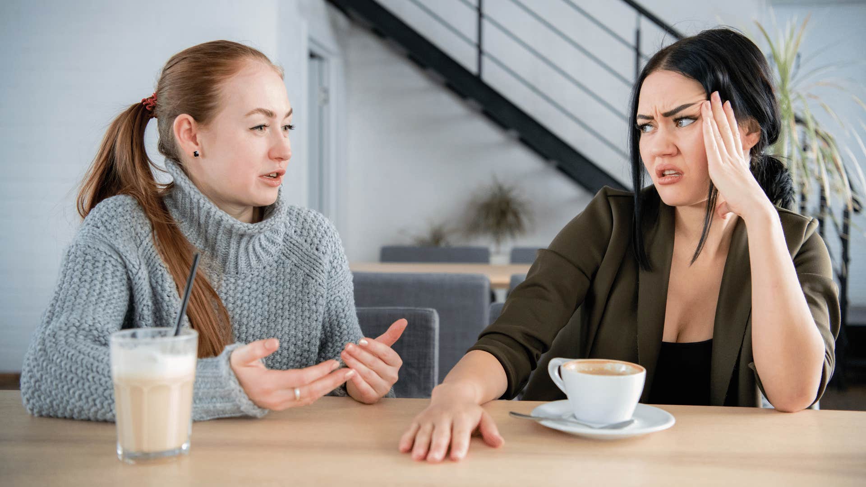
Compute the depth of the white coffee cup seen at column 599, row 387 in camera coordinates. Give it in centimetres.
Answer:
About 107.4 cm.
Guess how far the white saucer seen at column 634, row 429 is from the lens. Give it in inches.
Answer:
Roughly 42.3 in from the viewpoint.
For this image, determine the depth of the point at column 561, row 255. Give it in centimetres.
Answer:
Roughly 155.2 cm.
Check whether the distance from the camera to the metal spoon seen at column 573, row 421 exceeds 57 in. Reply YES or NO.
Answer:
NO.
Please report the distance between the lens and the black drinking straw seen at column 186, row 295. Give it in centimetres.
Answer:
Its depth is about 105.4 cm.
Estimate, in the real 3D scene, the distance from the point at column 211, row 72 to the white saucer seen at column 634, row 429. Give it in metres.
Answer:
Roughly 0.759 m in a straight line.
